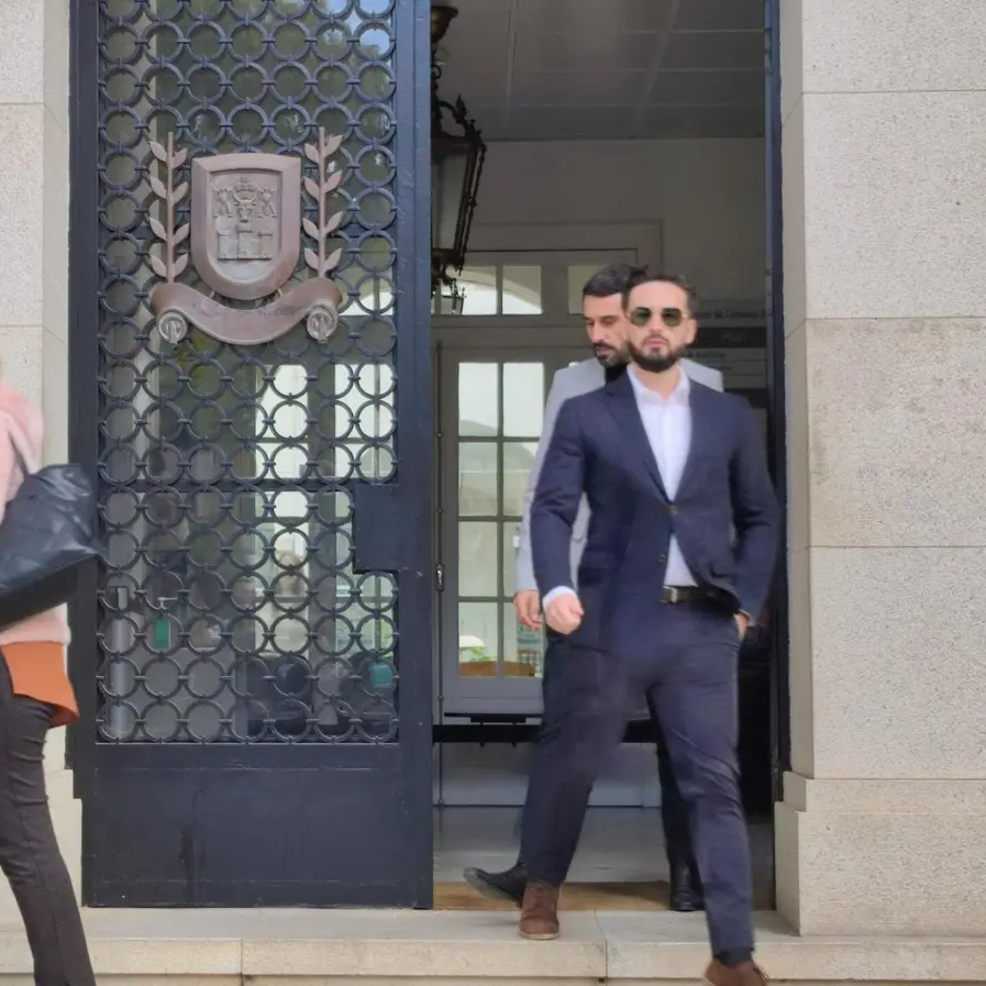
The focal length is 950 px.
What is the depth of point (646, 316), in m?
2.41
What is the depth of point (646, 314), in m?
2.41
